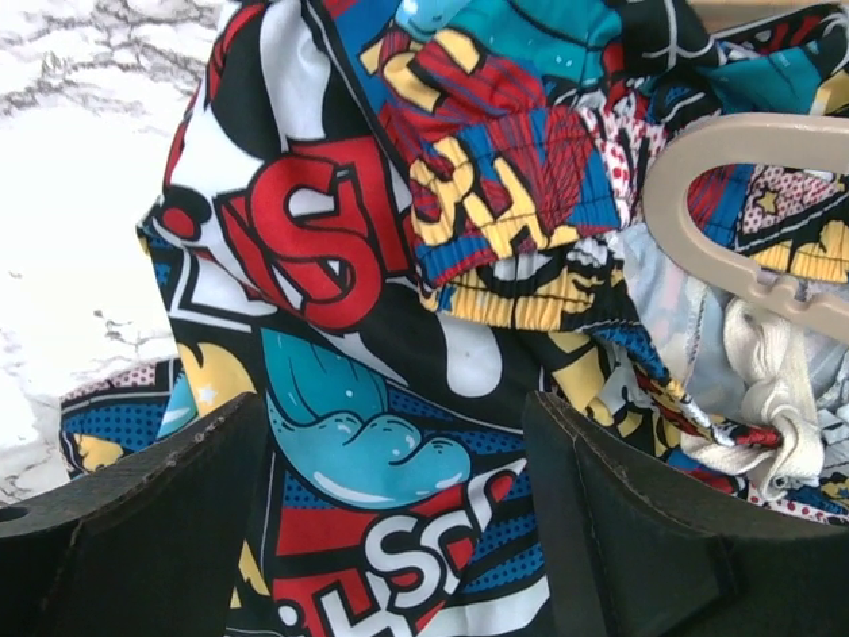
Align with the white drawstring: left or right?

Hmm, right.

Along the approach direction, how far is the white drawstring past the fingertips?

2.3in.

